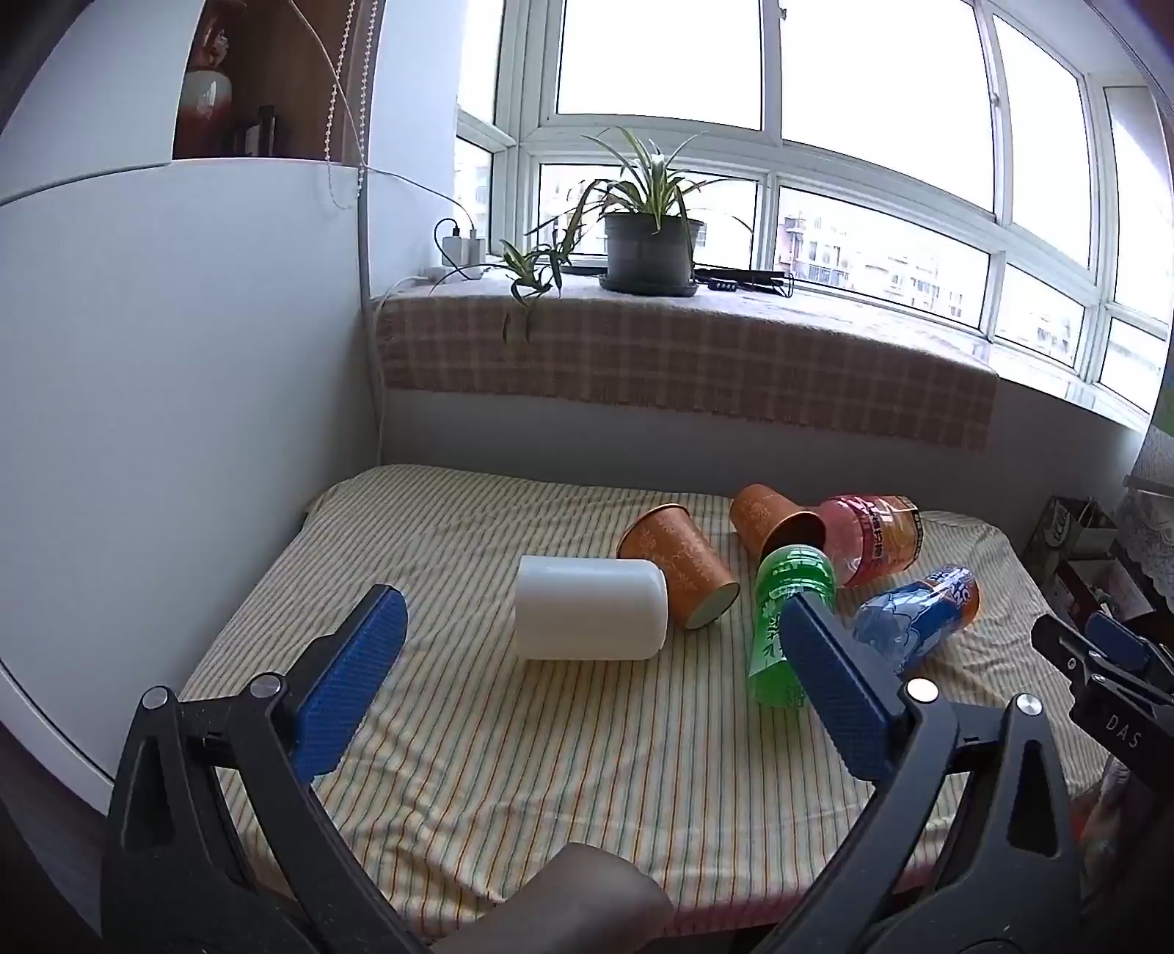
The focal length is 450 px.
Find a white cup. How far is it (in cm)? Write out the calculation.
Location: (577, 607)
Endpoints: (515, 606), (668, 612)
Size in pixels = √((668 - 515)² + (612 - 606)²) = 153 px
True size ≈ 9.6 cm
Depth = focal length · true size / size in pixels = 450 · 9.6 / 153 = 28.2 cm
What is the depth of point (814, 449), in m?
0.56
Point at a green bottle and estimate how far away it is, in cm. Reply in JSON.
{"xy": [797, 568], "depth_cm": 30.1}
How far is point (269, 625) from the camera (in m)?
0.29
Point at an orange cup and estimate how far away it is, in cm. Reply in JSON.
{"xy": [703, 588], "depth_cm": 30.3}
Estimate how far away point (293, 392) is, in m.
0.44
